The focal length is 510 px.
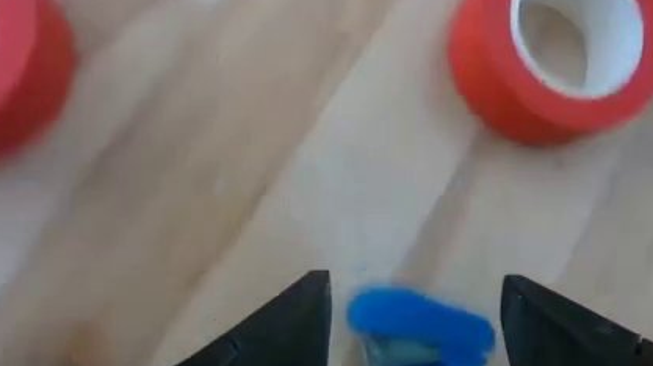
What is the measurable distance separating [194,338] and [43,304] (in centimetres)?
4.0

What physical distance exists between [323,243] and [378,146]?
3.4 centimetres

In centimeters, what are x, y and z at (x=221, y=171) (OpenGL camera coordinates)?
(-2.9, 0.3, -14.8)

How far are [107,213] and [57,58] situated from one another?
0.138ft

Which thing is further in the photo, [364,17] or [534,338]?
[364,17]

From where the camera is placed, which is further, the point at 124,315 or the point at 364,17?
the point at 364,17

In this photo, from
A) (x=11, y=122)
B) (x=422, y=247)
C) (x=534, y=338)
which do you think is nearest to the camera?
(x=534, y=338)

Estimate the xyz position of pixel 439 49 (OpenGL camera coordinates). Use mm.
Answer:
(36, 43, -161)

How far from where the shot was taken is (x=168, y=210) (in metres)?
0.145

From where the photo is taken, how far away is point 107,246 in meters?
0.142

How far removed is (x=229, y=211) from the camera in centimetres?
14.7

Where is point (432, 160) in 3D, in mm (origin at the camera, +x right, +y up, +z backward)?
(33, 7, -156)

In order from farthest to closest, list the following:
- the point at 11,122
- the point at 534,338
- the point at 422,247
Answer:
the point at 422,247
the point at 11,122
the point at 534,338

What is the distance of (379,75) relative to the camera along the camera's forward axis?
0.158 meters

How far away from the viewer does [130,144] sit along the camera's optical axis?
146 mm

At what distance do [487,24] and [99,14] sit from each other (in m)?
0.109

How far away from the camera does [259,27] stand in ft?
0.511

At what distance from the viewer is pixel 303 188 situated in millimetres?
150

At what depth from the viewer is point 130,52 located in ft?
0.493

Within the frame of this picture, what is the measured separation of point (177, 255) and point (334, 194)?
0.047 meters

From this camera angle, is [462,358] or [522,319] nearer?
[522,319]

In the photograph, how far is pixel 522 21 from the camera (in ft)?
0.543

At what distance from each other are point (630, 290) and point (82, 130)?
0.174 m
